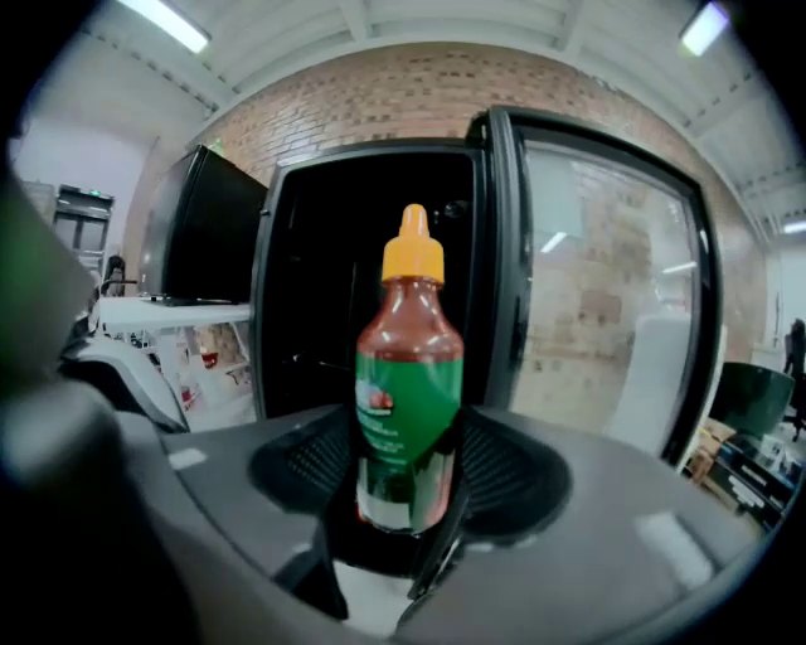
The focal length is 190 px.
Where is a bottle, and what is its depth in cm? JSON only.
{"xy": [409, 353], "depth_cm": 7.4}
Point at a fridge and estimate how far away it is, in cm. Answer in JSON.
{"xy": [558, 342], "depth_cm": 55.0}
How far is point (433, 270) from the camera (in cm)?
9.0
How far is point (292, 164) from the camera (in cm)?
25.1
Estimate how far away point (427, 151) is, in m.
0.214
